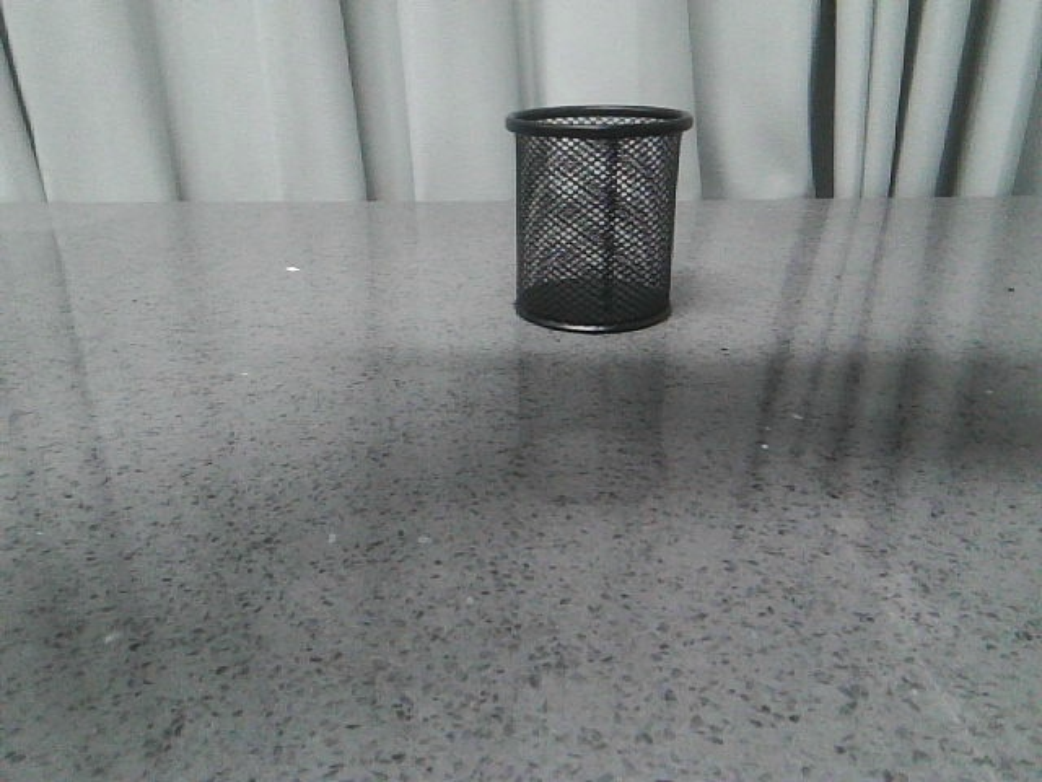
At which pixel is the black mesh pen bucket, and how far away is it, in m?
(604, 267), 0.371 m
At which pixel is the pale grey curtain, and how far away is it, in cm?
(101, 100), 63.7 cm
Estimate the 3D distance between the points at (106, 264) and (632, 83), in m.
0.47
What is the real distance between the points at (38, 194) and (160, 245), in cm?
10.2
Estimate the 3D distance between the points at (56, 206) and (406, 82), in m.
0.31
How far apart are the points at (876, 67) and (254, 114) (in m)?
0.52
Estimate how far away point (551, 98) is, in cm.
65.9
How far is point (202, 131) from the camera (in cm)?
69.4
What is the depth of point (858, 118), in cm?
65.9
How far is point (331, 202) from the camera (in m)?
0.67
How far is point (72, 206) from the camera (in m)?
0.67
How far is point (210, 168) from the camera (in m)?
0.70
